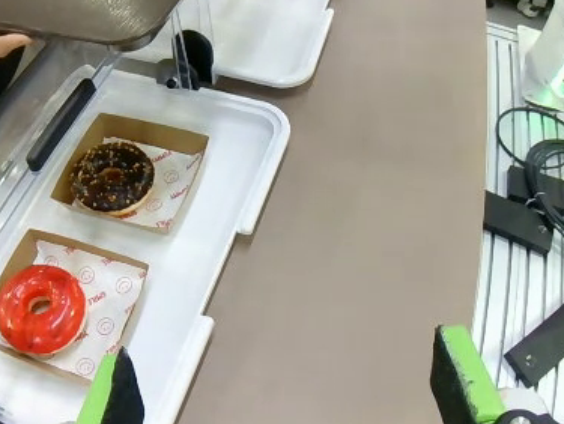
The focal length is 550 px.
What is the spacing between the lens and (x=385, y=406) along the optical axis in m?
0.491

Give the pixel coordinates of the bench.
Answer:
[387, 170]

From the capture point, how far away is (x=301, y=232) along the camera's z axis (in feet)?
1.930

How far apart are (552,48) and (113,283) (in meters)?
0.844

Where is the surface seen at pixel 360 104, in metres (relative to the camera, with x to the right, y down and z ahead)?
(0.103, -0.139, 0.696)

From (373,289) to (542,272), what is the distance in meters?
0.342

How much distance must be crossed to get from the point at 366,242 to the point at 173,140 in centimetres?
24.9

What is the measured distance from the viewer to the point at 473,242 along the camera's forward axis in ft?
1.944

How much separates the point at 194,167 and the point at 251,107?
0.105m

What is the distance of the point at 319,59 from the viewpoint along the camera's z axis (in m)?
0.740

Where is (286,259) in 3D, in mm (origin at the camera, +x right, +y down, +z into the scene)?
(5, 49, 569)

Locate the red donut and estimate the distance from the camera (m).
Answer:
(42, 308), 0.492 m

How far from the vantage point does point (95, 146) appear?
24.17 inches

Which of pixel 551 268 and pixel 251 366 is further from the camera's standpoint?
pixel 551 268

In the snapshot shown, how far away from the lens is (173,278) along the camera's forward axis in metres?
0.543

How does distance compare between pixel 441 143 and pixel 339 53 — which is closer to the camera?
pixel 441 143

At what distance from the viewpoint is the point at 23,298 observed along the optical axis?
48.5cm

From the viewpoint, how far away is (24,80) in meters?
0.446

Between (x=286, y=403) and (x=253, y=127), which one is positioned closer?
(x=286, y=403)
